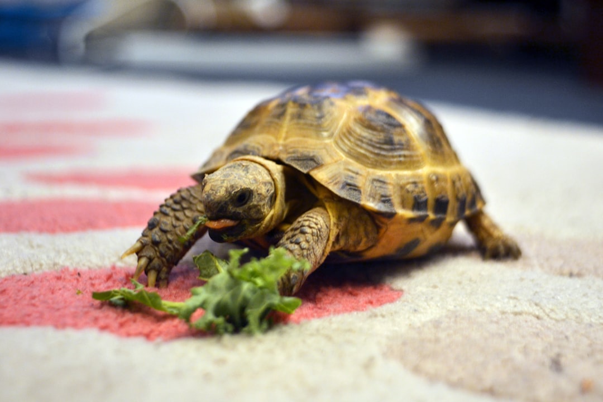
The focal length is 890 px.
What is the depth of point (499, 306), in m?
0.39
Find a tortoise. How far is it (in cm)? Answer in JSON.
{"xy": [325, 183], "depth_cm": 38.9}
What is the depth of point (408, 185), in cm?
40.9
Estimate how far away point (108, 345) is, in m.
0.33
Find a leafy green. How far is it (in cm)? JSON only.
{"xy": [226, 293], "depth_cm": 34.1}
